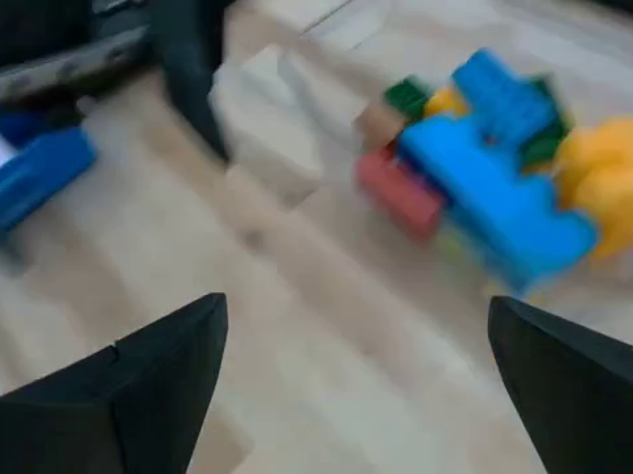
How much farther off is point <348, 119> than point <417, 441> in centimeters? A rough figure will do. 14 cm.
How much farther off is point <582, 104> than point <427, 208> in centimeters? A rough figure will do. 8 cm.
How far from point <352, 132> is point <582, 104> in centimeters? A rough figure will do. 19 cm.
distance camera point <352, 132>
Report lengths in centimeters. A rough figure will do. 38 cm.
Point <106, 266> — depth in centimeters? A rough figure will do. 35 cm.
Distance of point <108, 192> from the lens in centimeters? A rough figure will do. 40 cm.
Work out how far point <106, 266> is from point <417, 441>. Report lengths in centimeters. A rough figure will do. 27 cm.
